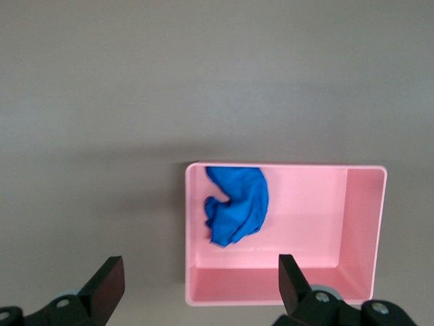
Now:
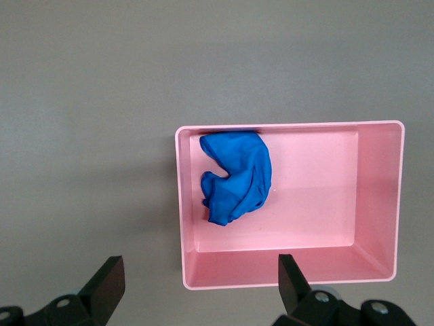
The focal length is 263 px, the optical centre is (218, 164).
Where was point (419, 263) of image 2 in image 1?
[394, 284]
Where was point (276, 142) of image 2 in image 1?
[273, 173]
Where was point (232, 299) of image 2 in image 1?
[227, 310]
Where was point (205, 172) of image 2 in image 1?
[209, 197]
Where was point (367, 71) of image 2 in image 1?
[358, 114]
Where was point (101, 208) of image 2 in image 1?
[111, 225]
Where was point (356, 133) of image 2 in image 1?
[345, 169]
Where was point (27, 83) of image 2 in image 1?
[48, 109]
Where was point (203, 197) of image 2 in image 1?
[206, 219]
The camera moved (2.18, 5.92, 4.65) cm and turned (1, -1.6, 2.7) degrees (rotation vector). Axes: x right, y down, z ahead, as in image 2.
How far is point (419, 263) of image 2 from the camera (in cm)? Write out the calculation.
Match in image 1: (394, 284)
Lens distortion: small
Without the rotation = (394, 284) rotated by (-1, 1.6, -2.7) degrees = (412, 283)
Disparity in y = 283 − 263 = 20 px
Pixels from centre = 283 − 164 = 119 px
Depth = (focal length × move down − pixels from centre × move ahead) / disparity = (263 × 5.92 − 119 × 4.65) / 20 = (1556.96 − 553.35) / 20 = 1003.61 / 20 = 50.2 cm
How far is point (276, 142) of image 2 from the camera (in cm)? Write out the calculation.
Match in image 1: (273, 173)
Lens distortion: small
Without the rotation = (273, 173) rotated by (-1, 1.6, -2.7) degrees = (281, 175)
Disparity in y = 175 − 142 = 33 px
Pixels from centre = 175 − 164 = 11 px
Depth = (focal length × move down − pixels from centre × move ahead) / disparity = (263 × 5.92 − 11 × 4.65) / 33 = (1556.96 − 51.15) / 33 = 1505.81 / 33 = 45.6 cm
